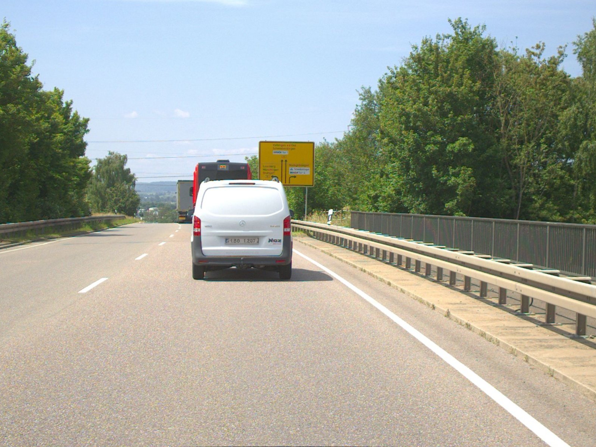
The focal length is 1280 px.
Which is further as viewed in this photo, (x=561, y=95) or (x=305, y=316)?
(x=561, y=95)

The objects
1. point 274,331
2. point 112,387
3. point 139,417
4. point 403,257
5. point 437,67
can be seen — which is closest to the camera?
point 139,417

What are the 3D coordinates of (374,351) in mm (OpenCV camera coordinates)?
(754, 1262, 12665)

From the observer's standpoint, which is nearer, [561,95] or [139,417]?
[139,417]

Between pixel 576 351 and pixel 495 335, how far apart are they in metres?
1.54

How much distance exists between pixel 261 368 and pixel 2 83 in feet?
155

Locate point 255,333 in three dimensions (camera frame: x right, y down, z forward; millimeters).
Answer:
(-474, 1227, 14262)

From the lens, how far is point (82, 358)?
12075mm

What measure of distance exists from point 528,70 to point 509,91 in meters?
2.64

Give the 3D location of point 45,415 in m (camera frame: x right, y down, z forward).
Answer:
(-1.76, 1.33, 8.89)

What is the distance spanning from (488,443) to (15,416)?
327cm

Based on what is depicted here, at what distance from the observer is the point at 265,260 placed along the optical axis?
74.0 feet

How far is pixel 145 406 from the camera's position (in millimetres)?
9219

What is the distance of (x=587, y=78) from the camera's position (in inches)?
2123

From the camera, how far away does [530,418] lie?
8817 millimetres

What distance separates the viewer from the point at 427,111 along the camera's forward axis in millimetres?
50821

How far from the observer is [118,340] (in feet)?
45.1

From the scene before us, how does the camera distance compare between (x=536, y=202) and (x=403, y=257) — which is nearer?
(x=403, y=257)

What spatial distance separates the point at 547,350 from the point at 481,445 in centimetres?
457

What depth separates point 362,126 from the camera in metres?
67.5

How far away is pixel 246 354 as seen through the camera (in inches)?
489

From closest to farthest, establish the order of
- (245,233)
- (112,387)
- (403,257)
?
(112,387) < (245,233) < (403,257)

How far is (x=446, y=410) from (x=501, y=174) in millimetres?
45980
